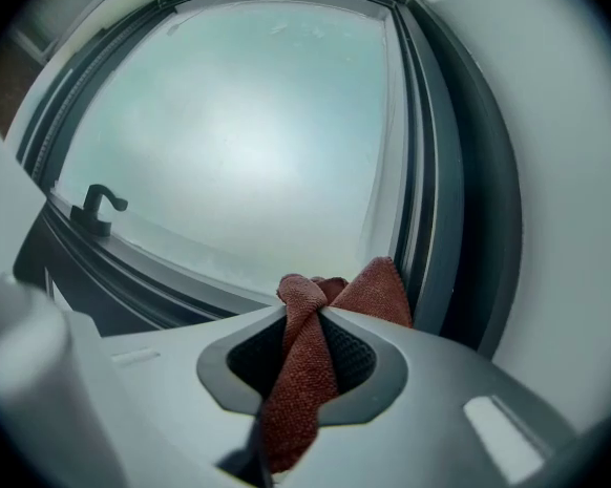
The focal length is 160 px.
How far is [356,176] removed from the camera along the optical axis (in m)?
0.168

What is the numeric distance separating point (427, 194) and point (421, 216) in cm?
1.7

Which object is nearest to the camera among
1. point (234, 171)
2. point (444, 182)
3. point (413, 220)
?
point (444, 182)

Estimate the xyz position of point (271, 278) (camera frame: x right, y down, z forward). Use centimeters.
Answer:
(-3.6, 3.7, 16.4)

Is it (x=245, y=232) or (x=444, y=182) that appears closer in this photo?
(x=444, y=182)

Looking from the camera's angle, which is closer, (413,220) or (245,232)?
(413,220)

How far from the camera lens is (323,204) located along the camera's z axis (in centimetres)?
16.7

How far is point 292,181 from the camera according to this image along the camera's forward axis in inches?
6.45

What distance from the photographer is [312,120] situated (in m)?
0.164

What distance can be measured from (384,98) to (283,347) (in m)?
0.319

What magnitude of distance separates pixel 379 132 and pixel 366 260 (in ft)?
0.545

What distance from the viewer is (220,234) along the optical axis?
0.159 metres

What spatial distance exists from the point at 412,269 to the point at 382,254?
1.55 inches

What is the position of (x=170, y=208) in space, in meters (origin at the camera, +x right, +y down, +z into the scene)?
(-0.161, -0.040, 0.153)

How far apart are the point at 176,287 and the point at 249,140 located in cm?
17.2

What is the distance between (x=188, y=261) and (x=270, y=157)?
15.0 centimetres

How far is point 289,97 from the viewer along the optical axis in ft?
0.526

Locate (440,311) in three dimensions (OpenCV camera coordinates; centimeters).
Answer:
(8.8, 4.6, 8.2)

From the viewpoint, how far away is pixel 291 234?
0.165 meters

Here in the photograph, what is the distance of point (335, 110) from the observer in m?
0.165

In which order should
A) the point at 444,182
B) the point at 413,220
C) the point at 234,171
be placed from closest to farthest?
1. the point at 444,182
2. the point at 413,220
3. the point at 234,171

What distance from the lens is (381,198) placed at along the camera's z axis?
15.5 cm
